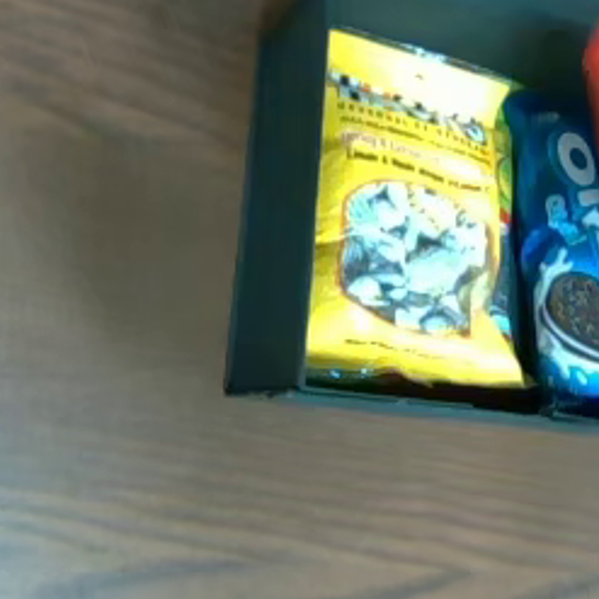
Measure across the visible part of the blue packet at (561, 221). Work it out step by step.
Actual size ≈ 15.9 cm
Opposite edges: (542, 94), (588, 399)
Apparent size = √((588 − 542)² + (399 − 94)²) = 308 px
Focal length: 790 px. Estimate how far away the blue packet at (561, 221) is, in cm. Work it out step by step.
Distance from the camera = focal length × actual size / apparent size = 790 × 15.9 / 308 = 40.8 cm
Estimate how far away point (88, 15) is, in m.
0.379
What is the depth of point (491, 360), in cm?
36.9
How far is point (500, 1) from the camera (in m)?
0.362
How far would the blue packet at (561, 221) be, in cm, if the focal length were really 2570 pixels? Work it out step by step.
Distance from the camera = focal length × actual size / apparent size = 2570 × 15.9 / 308 = 132.7 cm
